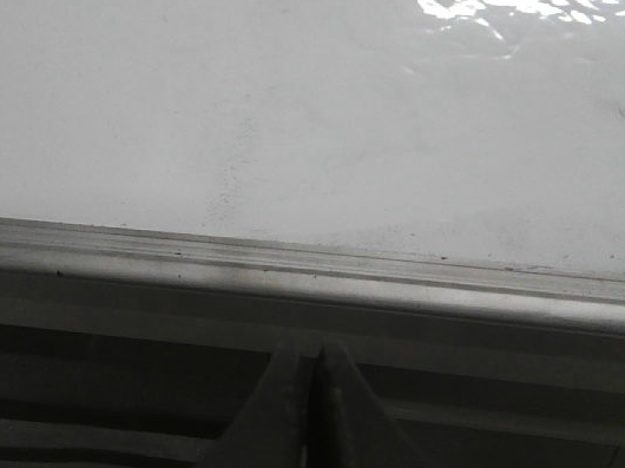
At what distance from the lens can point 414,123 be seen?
20.8 cm

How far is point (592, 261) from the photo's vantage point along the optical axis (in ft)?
0.647

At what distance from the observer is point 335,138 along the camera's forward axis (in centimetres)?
21.0

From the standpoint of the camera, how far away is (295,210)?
210 mm

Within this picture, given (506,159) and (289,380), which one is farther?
(506,159)

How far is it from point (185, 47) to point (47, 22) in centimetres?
5.7

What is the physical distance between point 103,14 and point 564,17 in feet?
0.563

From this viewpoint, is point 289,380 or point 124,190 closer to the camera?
point 289,380

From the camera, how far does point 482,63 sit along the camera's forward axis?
207 millimetres

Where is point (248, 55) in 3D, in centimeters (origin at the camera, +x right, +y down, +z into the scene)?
(-2.4, -6.7, 21.7)

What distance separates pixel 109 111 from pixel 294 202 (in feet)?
0.261

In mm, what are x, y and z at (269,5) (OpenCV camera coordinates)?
(-16, -86, 218)

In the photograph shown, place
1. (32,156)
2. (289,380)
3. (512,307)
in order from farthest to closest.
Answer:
(32,156) > (512,307) > (289,380)

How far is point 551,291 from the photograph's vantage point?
0.648 feet

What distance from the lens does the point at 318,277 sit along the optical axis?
206 mm

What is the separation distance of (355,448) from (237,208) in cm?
14.4

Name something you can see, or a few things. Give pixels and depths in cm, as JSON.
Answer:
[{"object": "board", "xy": [227, 100], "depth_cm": 21.6}]

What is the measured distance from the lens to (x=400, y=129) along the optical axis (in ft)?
0.683
